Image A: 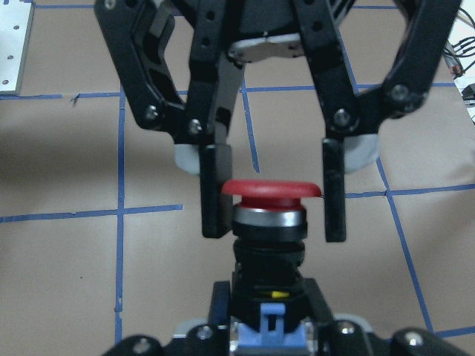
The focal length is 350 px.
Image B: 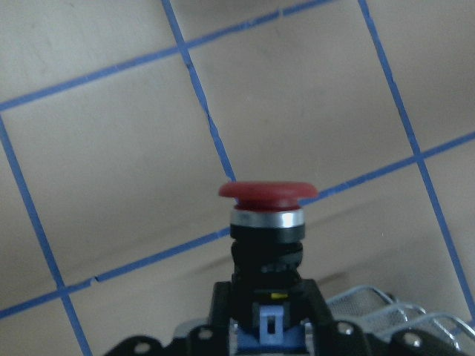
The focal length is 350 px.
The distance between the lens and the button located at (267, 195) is 5 inches.
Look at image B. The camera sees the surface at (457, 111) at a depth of 18 inches.
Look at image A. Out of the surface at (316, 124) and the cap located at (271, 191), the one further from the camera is the surface at (316, 124).
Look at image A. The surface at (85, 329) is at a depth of 20 inches.
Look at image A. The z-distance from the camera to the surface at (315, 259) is 23 inches.
